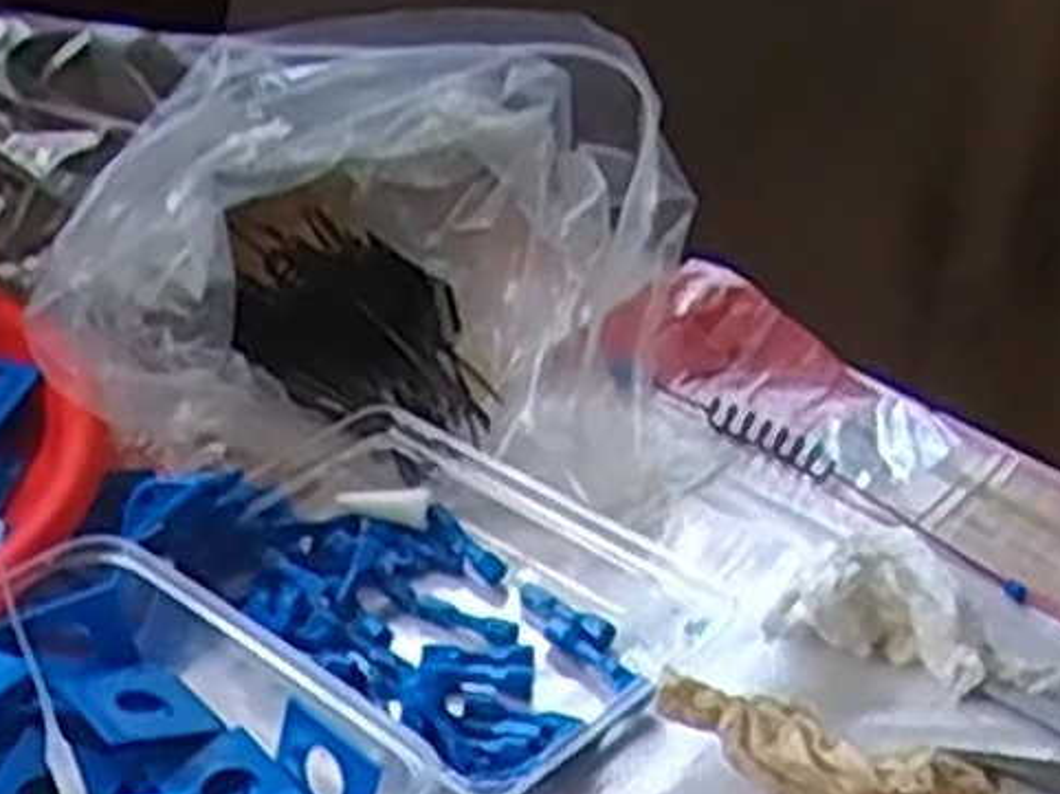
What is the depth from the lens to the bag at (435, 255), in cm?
62.7
